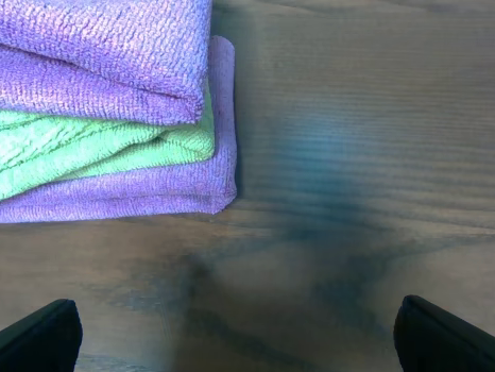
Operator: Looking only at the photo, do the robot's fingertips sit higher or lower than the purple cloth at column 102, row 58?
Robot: lower
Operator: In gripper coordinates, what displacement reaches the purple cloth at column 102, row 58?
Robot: 0.044 m left, 0.061 m up, 0.056 m forward
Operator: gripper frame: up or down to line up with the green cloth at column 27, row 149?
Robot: up
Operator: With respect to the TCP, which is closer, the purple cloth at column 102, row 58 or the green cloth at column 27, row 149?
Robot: purple cloth
